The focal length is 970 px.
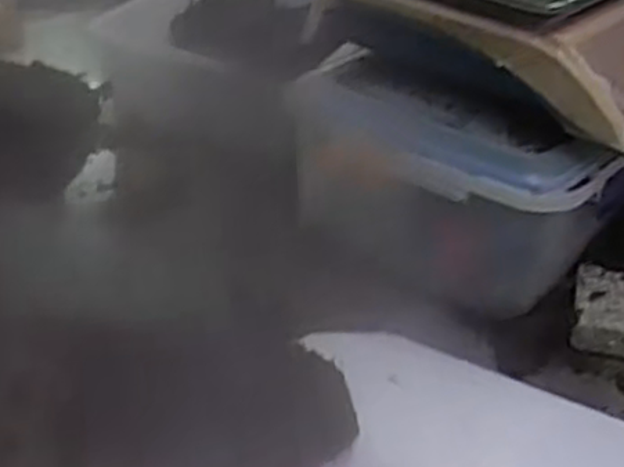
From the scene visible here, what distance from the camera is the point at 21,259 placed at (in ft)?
2.858

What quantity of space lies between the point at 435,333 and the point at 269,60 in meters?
0.444

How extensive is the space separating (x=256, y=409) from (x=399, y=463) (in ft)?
0.336

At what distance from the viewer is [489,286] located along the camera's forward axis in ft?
2.725

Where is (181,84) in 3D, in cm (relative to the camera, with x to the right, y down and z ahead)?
(-15.4, -17.6, 116.5)

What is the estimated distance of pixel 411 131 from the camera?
33.46 inches

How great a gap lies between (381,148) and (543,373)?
0.239 m

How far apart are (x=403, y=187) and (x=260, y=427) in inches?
10.97

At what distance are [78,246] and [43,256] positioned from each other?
3.7 cm

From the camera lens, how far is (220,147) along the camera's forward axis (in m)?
1.137

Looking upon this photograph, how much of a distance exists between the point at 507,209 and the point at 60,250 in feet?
1.328

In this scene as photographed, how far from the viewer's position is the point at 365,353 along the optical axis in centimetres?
72.8

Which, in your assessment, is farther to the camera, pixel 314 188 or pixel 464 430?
pixel 314 188

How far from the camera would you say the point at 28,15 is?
4.898ft

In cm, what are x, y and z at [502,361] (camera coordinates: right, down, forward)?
(16.6, 11.1, 84.0)

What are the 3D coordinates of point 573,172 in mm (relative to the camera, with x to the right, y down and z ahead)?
(220, -52, 810)

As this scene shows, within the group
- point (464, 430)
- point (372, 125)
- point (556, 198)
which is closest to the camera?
point (464, 430)

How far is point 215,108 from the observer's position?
3.783ft

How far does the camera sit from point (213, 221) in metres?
0.993

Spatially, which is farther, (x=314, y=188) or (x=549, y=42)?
(x=314, y=188)

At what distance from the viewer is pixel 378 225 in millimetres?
852

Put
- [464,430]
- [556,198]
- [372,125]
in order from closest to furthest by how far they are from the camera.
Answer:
[464,430]
[556,198]
[372,125]
